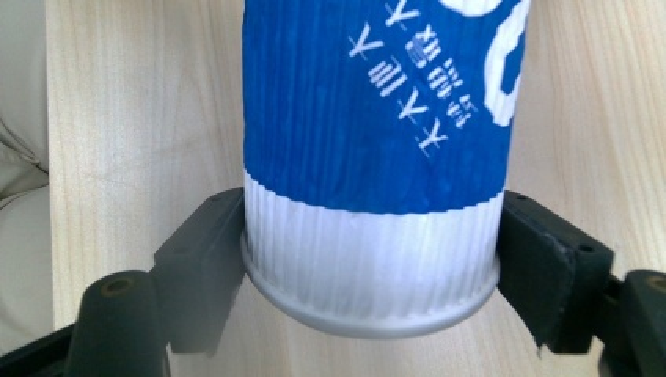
Q1. In terms of depth, which comes first from the camera: the surface at (106, 179) or the surface at (178, 286)? Tell me briefly.
A1. Should be the surface at (178, 286).

Q2. In terms of depth, which comes first from the camera: the surface at (231, 297) or the surface at (76, 226)? Tell me briefly.
A2. Should be the surface at (231, 297).

Q3. In terms of depth, which comes first from the camera: the surface at (453, 340) or the surface at (504, 230)? Tell me briefly.
A3. Should be the surface at (504, 230).

Q4. Give me the range from the camera to the surface at (91, 107). Tell me briefly.
A4. Estimated at 17.2 cm.

Q5. distance the surface at (453, 340) and the surface at (231, 297)
Tell me briefly.
A5. Estimated: 12.6 cm.

